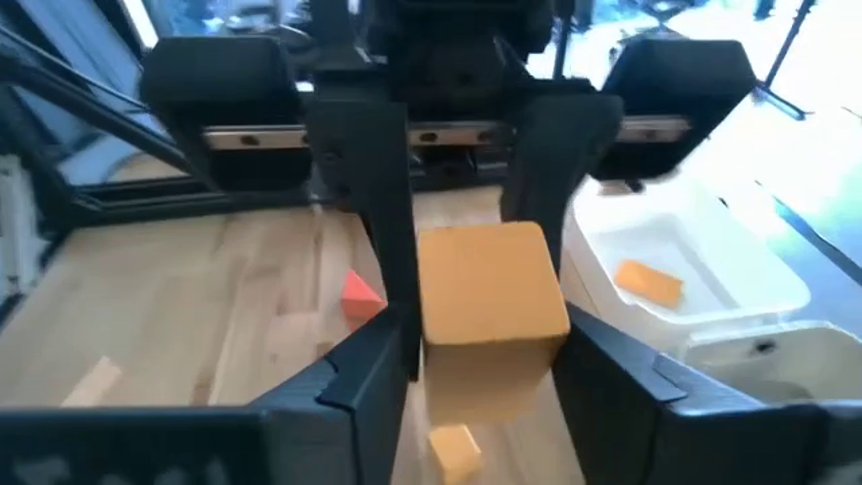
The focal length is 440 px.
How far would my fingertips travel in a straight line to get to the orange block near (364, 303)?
32.6 cm
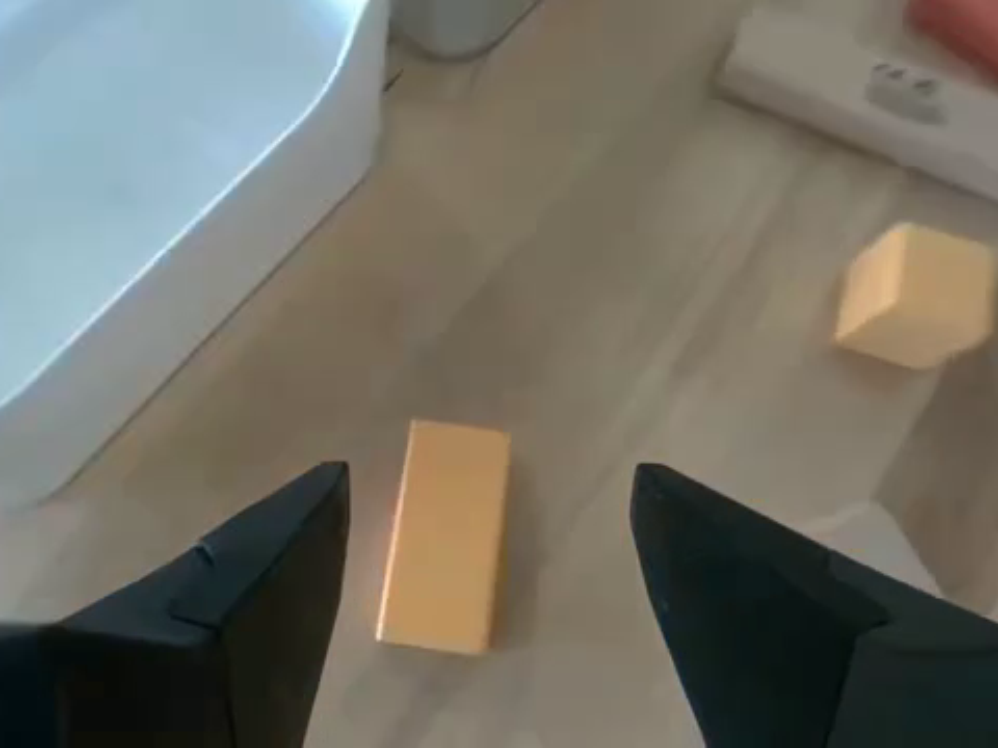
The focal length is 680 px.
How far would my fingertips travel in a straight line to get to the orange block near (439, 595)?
7.2 cm
